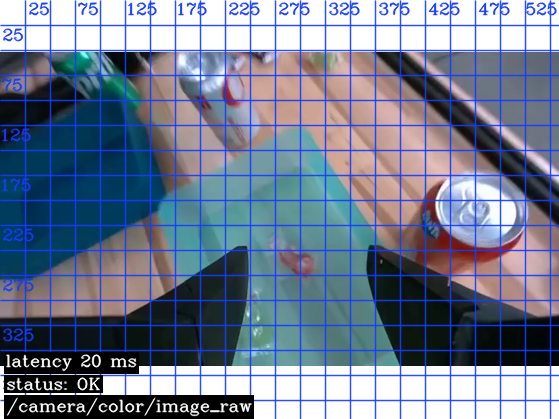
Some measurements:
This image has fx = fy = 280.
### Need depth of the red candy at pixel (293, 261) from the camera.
Close to 32.5 centimeters.

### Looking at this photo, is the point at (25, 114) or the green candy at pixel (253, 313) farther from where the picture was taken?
My answer is the point at (25, 114).

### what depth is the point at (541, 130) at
I'd estimate 116.9 centimeters.

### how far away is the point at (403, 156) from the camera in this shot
It's 34.3 centimeters away.

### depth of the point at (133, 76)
That's 50.7 centimeters.

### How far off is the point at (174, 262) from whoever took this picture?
Its depth is about 35.6 centimeters.

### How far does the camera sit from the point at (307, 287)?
It's about 31.3 centimeters away.

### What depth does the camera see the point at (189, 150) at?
Close to 41.8 centimeters.

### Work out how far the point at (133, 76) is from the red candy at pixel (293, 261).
approx 45.1 centimeters

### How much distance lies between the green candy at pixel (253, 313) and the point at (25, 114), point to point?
About 53.9 centimeters, straight-line.

